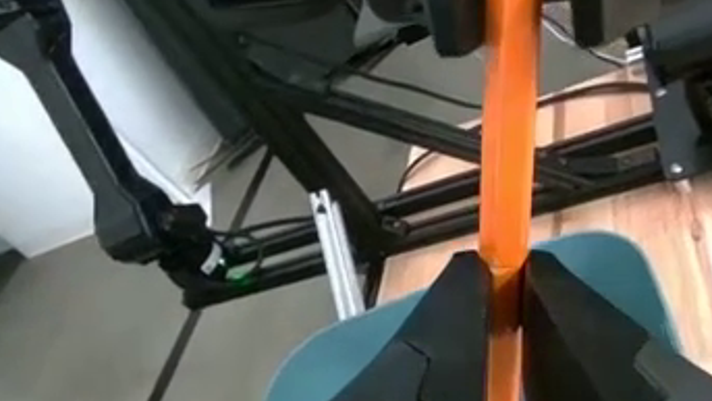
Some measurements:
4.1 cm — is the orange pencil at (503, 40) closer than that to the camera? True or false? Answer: false
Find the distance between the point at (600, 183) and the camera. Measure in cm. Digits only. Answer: 58.8
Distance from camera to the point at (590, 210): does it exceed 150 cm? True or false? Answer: false
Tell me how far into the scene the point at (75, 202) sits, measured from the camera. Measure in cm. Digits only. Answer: 359.5
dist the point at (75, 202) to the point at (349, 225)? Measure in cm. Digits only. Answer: 321.6
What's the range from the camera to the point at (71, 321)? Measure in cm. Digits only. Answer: 320.1
